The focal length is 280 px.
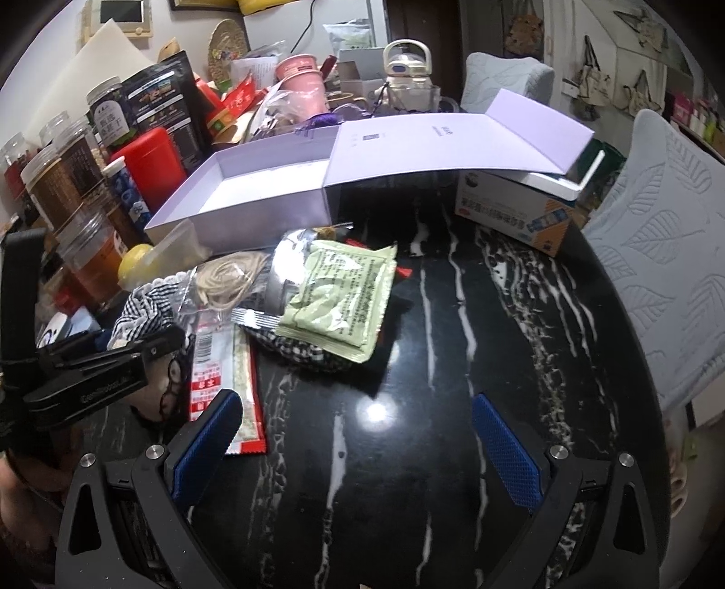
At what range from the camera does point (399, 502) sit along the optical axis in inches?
4.97

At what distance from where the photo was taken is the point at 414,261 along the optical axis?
0.236m

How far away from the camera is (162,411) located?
15.5cm

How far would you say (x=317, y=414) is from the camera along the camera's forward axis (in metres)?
0.165

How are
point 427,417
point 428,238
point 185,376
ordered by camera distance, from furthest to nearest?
point 428,238, point 185,376, point 427,417

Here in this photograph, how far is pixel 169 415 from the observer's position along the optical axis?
16.3 cm

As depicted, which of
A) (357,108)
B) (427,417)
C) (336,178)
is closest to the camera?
(427,417)

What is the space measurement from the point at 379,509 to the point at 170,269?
0.256m

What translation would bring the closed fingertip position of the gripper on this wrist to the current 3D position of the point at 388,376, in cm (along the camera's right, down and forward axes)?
(1.9, 0.7, 4.7)

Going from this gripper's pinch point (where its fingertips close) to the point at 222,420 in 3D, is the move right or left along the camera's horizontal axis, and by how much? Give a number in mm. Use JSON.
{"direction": "left", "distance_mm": 51}

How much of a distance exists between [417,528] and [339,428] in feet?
0.255

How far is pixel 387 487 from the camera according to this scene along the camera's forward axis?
13.3 centimetres

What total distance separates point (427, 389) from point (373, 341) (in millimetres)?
50

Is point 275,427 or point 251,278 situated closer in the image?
point 275,427

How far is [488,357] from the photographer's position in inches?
6.84

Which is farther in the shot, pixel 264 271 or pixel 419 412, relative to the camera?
pixel 264 271

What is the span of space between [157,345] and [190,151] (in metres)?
0.385

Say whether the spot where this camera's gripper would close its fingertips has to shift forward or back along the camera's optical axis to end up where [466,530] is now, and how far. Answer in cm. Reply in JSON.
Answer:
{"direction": "back", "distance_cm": 2.0}

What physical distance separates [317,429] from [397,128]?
32.5cm

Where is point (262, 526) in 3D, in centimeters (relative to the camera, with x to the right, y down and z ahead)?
(-5.6, 12.9, 12.1)

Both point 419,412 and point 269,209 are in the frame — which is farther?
point 269,209

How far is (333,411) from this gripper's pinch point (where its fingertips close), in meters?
0.048

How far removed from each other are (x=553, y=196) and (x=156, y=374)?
34.2 centimetres

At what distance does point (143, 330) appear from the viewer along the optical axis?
0.161 m

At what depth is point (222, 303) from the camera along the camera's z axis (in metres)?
0.205

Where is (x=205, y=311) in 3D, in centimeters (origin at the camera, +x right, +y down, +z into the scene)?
(-12.5, 0.2, 20.7)

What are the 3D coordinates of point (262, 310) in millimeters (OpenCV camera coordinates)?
(-63, 1, 180)
